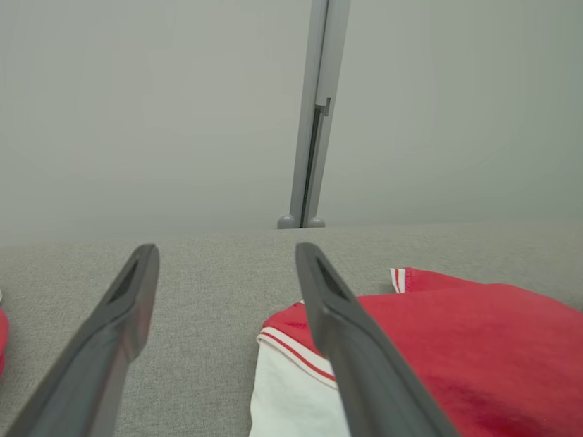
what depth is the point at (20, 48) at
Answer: 53.9cm
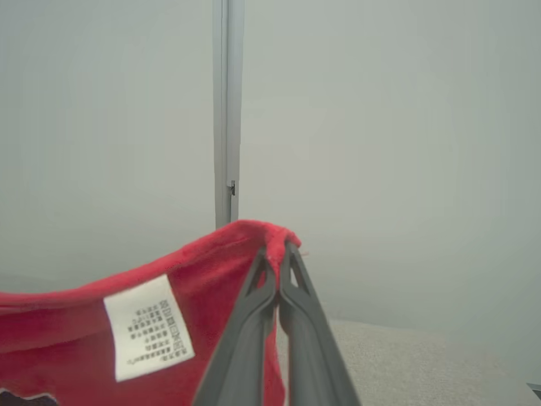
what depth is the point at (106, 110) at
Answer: 65.8cm
